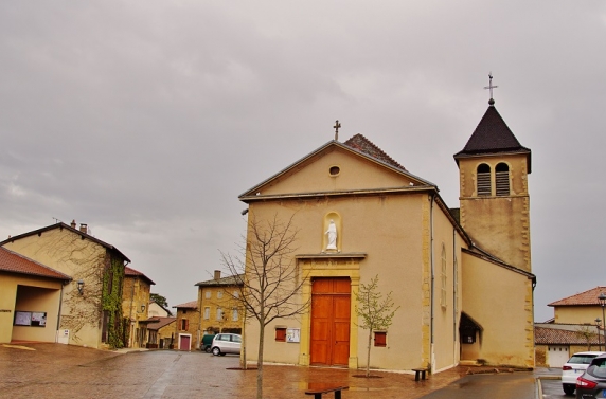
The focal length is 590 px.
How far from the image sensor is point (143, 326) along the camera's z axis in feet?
200

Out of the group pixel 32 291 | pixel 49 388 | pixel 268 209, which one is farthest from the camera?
pixel 32 291

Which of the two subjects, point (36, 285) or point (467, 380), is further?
point (36, 285)

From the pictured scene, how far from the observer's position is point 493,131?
38.3 meters

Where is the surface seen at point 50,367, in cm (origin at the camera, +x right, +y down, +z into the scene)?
(-775, 517, 1818)

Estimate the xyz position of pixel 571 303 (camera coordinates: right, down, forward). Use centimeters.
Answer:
(2809, 1086, 6071)

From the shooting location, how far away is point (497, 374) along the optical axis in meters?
25.3

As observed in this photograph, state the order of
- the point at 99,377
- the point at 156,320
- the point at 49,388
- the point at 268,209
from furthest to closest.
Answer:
the point at 156,320, the point at 268,209, the point at 99,377, the point at 49,388

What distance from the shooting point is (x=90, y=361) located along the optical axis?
2174cm

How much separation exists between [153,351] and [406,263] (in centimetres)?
1856

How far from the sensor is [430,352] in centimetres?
2142

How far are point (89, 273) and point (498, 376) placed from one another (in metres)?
20.3

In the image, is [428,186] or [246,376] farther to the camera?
[428,186]

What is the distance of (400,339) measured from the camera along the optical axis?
2171 cm

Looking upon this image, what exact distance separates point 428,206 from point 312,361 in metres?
7.54

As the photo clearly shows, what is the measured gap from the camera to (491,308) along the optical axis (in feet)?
98.8

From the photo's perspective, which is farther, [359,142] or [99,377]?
[359,142]

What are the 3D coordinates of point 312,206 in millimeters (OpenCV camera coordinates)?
(380, 311, 24418)

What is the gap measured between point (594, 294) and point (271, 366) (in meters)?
50.1

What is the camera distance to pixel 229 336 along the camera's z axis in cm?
3490

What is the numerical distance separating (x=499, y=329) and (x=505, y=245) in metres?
7.46

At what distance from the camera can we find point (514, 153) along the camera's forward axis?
119 feet

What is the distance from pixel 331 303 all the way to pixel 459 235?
10372 mm
